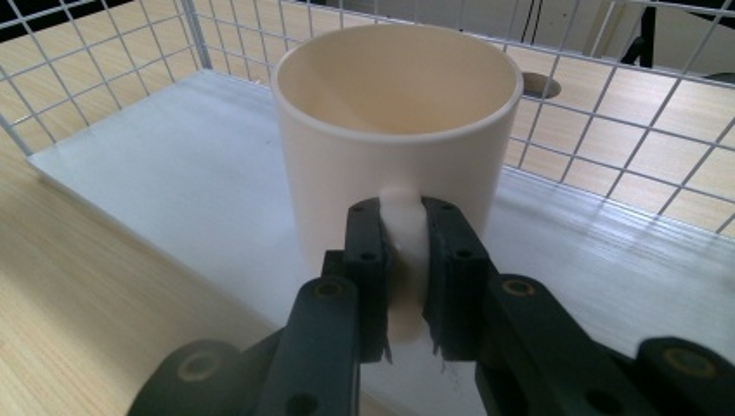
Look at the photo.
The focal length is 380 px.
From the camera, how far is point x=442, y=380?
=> 14.1 cm
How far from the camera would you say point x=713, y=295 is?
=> 16.4 cm
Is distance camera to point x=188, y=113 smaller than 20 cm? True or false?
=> false
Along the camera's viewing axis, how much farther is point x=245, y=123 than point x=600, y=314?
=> 11.2 cm
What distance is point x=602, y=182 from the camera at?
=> 23.9 cm
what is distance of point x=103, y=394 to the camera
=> 15.6 cm
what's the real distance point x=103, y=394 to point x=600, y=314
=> 21.2 cm
